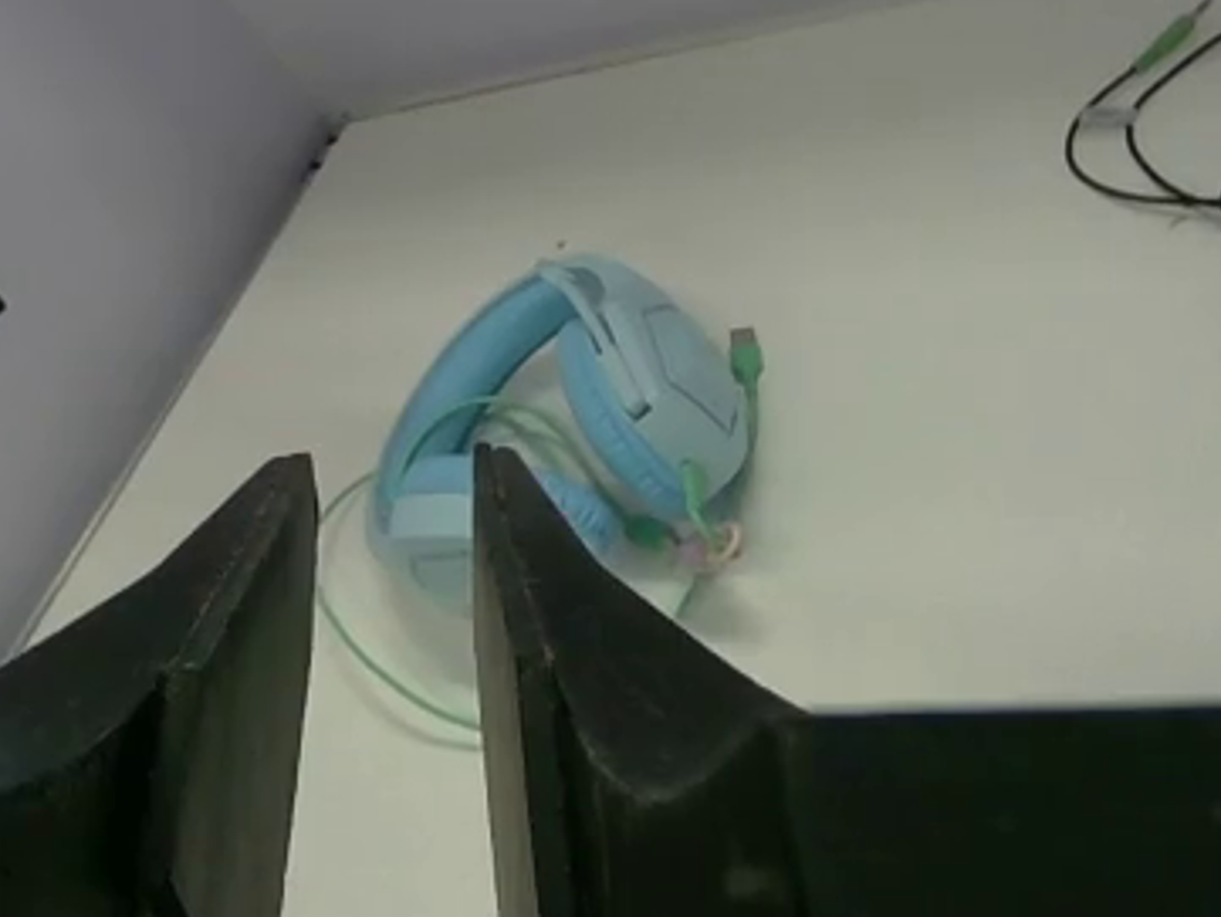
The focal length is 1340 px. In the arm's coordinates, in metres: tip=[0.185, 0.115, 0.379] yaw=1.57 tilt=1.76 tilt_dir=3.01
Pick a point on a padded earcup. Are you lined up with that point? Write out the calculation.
Padded earcup: pixel (630, 461)
Going straight down, the gripper lands: below the picture
Gap right in the picture ~ -0.088 m
Gap up in the picture ~ 0.301 m
Picture right, in the arm's axes = (cos(yaw), sin(yaw)) = (cos(1.57), sin(1.57)) = (0.001, 1.000)
Picture up, in the arm's axes = (-sin(yaw), cos(yaw)) = (-1.000, 0.001)
Move = gap right * picture right + gap up * picture up = -0.088 * (0.001, 1.000) + 0.301 * (-1.000, 0.001) = (-0.301, -0.088) m
Goal = tip + move = (0.185, 0.115) + (-0.301, -0.088) = (-0.116, 0.027) m
Distance to move = sqrt((-0.301)**2 + (-0.088)**2) = 0.314 m
Lined up (within 0.02 m)? 0.314 >= 0.02, so no
